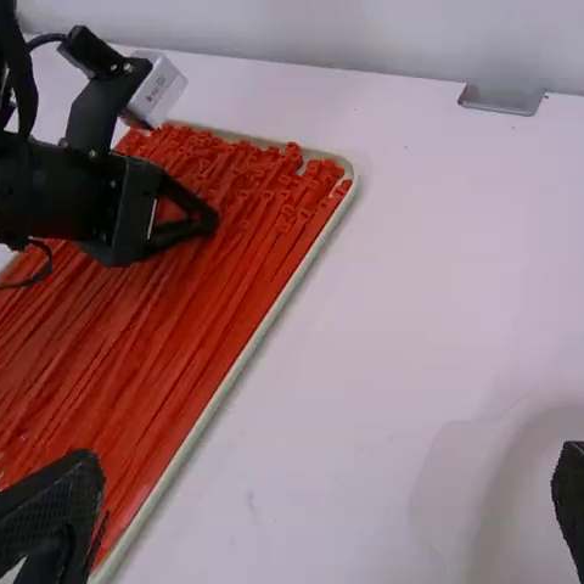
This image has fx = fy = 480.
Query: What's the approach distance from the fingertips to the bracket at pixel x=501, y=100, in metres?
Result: 0.364 m
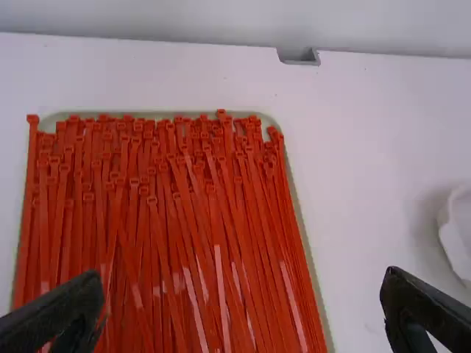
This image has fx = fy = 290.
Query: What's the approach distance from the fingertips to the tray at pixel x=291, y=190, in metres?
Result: 0.215 m
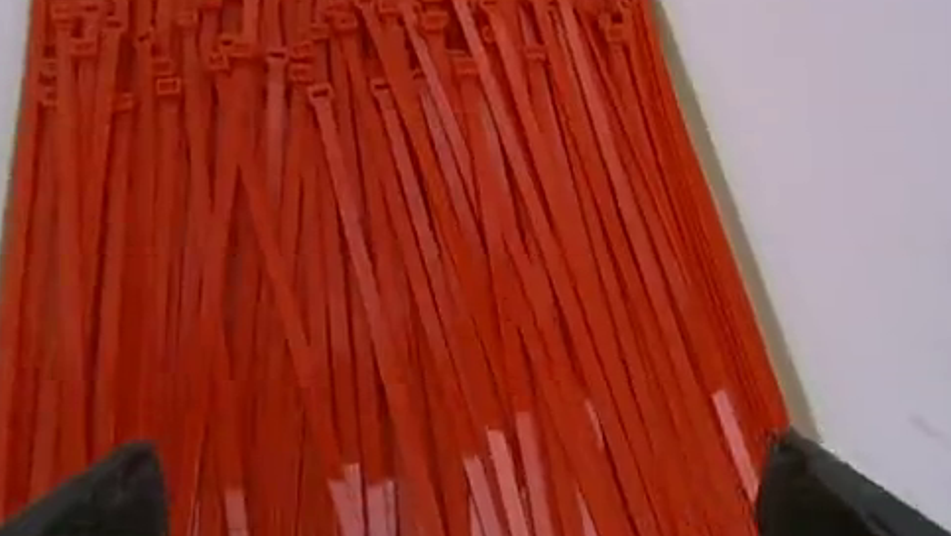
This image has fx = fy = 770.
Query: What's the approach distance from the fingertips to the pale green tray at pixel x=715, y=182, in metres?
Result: 0.206 m
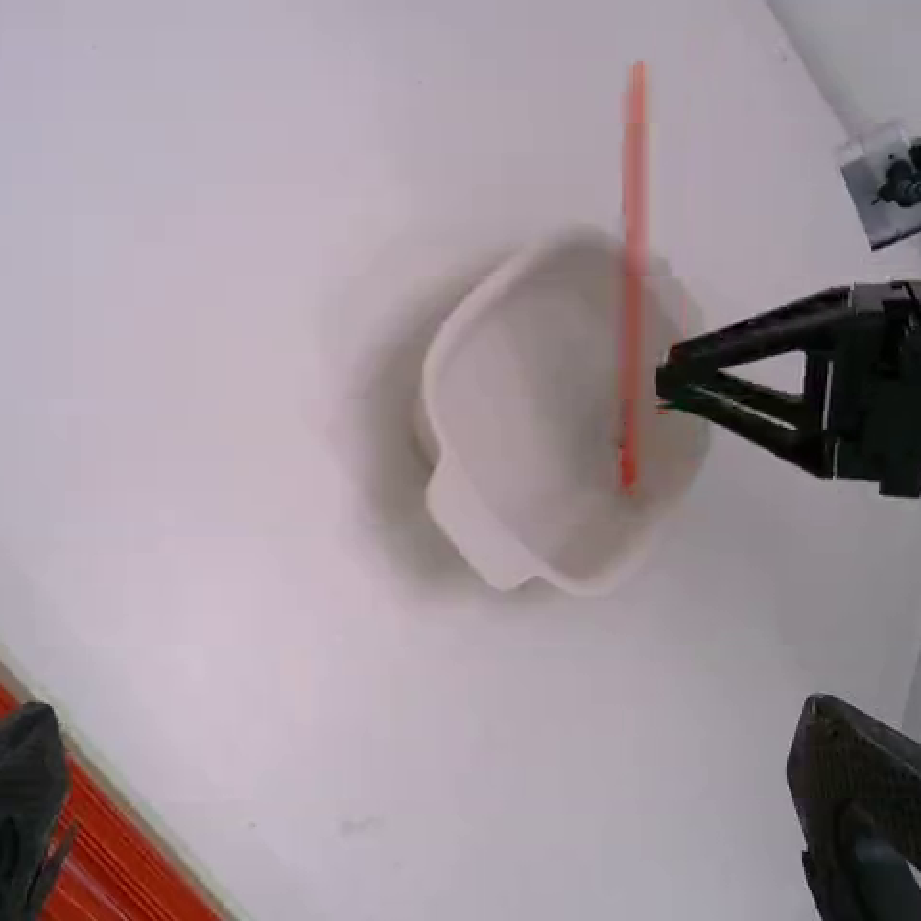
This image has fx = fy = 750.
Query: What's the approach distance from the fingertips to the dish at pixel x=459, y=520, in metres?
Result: 0.189 m
